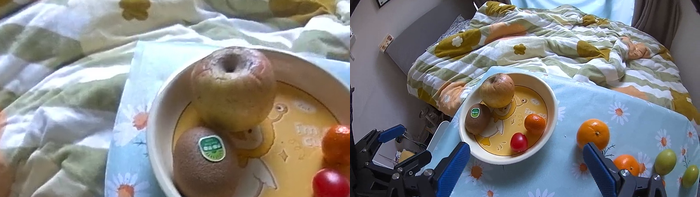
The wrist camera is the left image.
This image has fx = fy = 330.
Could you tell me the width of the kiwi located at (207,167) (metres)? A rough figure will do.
Approximately 0.06 metres.
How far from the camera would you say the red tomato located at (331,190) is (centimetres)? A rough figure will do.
24 centimetres from the camera.
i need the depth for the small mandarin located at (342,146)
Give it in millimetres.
Around 254 millimetres.
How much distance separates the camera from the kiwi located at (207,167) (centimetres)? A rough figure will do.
Somewhere near 23 centimetres.
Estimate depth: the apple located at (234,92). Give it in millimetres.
The camera is 243 millimetres from the apple located at (234,92).
